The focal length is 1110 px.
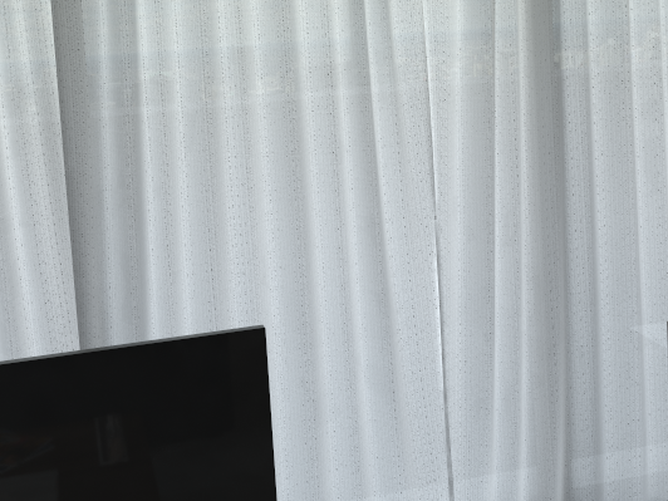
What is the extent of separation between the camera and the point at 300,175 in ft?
10.8

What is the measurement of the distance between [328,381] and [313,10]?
1149 millimetres

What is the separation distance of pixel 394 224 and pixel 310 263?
30cm

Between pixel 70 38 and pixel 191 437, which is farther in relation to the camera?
pixel 70 38

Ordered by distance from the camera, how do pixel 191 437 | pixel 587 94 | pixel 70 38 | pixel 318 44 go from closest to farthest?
pixel 191 437 < pixel 70 38 < pixel 318 44 < pixel 587 94

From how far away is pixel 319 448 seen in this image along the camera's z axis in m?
3.53

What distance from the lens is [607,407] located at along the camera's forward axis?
151 inches

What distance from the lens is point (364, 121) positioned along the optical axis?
10.9ft

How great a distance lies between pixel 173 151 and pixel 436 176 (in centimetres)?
82

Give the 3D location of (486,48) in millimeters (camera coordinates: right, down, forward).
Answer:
(468, -615, 3351)

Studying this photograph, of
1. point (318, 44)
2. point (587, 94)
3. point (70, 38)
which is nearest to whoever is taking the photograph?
point (70, 38)

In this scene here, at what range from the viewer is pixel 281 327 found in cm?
347

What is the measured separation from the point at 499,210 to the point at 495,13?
0.63 meters

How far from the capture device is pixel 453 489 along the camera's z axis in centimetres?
371

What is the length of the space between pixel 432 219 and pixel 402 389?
549mm

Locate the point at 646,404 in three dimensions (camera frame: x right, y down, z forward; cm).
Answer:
(105, 51, 386)

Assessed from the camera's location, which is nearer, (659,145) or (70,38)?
(70,38)

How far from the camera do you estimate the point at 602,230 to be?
3696 mm

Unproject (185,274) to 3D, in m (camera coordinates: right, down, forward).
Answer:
(-0.44, 0.07, 3.37)

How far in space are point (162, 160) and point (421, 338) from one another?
1.00 metres

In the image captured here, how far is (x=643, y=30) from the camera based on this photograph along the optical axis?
3558 mm

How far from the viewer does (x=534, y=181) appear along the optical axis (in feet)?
11.7

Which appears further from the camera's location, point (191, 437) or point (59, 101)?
point (59, 101)
